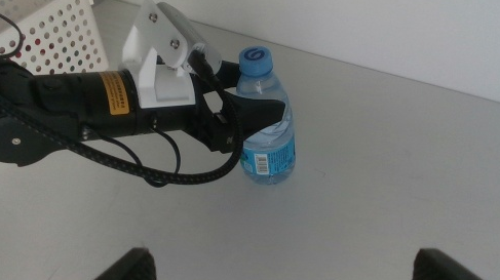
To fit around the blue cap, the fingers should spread 0.031 metres.
